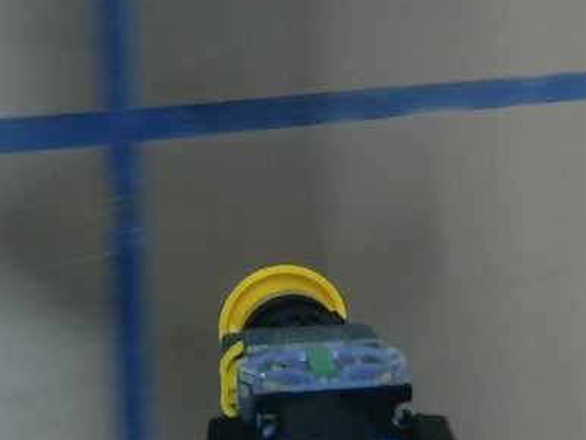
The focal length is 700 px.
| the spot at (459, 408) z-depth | 9.9 inches |
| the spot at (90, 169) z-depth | 8.3 inches |
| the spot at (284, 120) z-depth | 8.7 inches |
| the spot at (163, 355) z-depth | 8.8 inches |
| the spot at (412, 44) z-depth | 8.9 inches |
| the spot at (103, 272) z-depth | 8.5 inches |
